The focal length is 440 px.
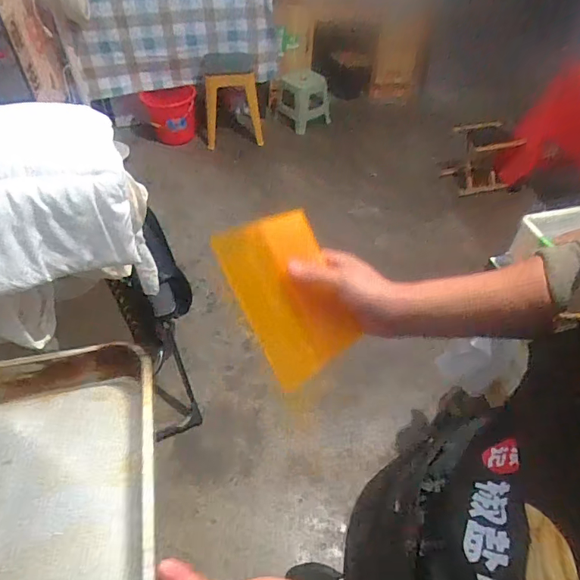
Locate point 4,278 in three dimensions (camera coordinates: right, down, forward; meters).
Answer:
(-0.505, -0.021, 0.777)

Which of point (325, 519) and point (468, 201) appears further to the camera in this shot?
point (468, 201)

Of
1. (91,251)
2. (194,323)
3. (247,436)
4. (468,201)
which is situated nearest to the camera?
(91,251)

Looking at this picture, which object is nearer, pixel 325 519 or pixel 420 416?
pixel 325 519

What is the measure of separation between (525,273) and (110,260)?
28.97 inches

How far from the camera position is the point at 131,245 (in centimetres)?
88.4

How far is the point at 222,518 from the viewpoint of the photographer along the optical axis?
1.402 meters

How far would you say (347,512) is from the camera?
1457mm

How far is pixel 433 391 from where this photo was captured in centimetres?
164.3

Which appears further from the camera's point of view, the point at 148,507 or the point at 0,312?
the point at 0,312

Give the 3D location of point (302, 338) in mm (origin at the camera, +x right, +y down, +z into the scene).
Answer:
(14, 56, 503)

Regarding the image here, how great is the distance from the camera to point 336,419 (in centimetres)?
170.2

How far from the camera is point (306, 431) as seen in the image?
1.687m

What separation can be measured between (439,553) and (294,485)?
3.949ft

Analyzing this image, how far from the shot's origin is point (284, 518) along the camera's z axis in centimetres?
144.0

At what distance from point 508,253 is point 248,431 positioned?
3.657 feet

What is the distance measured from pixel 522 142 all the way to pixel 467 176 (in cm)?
34.6

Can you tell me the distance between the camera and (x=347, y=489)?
1.526 metres

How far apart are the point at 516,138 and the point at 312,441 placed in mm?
2021

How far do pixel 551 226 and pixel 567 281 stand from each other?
2.081ft

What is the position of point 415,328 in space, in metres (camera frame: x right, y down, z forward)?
(0.144, 0.044, 0.503)

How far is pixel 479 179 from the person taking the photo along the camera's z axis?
256.6cm

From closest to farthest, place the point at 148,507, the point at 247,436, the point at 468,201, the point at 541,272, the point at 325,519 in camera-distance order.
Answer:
1. the point at 148,507
2. the point at 541,272
3. the point at 325,519
4. the point at 247,436
5. the point at 468,201
